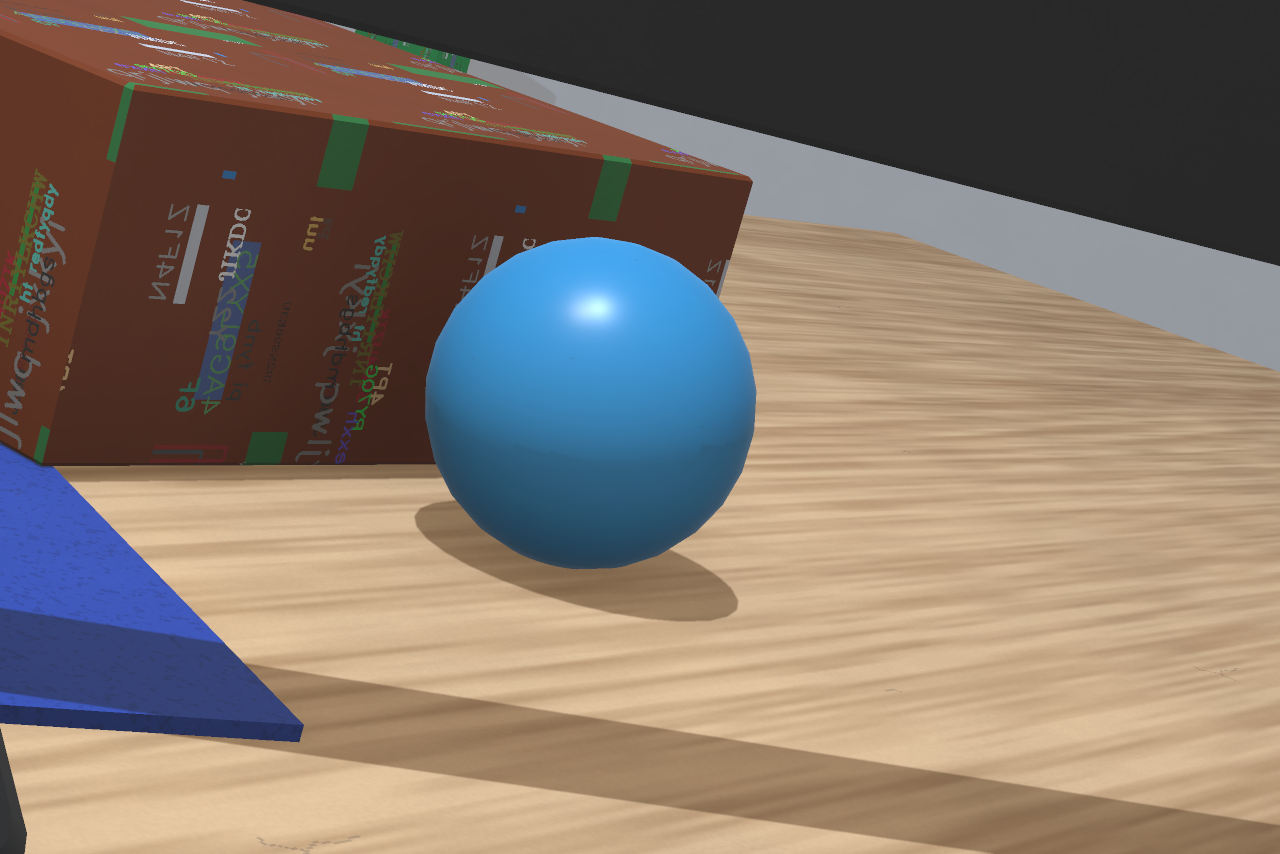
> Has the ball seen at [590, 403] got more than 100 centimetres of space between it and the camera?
no
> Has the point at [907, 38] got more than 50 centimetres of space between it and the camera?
no
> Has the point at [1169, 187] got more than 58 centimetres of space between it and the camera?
no
